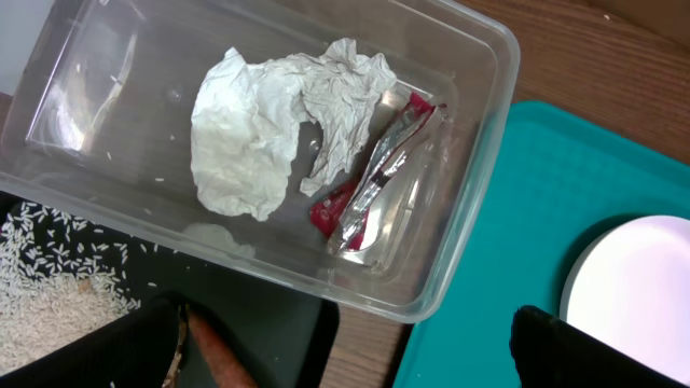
How far does the TCP still need to travel forward to reach the level of the white plate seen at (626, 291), in cm? Answer: ~18.4cm
Where is the white plate left-right relative to the gripper fingers, and how far, in cm? Answer: Right 26.6cm
